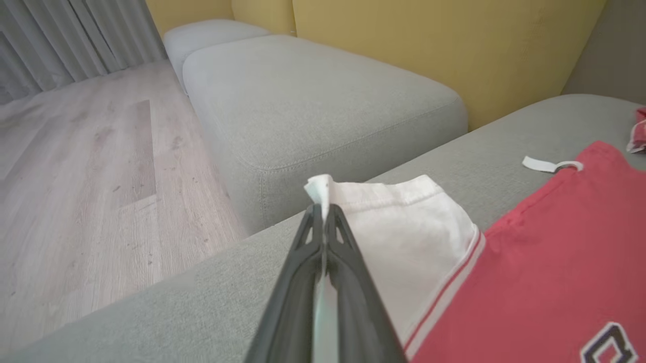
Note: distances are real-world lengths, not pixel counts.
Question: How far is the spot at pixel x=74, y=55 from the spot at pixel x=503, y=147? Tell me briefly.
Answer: Somewhere around 3537 millimetres.

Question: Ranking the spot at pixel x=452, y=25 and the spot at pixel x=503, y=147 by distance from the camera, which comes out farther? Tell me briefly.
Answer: Looks like the spot at pixel x=452, y=25.

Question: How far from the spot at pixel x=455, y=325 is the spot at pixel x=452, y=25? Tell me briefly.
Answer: Somewhere around 698 millimetres.

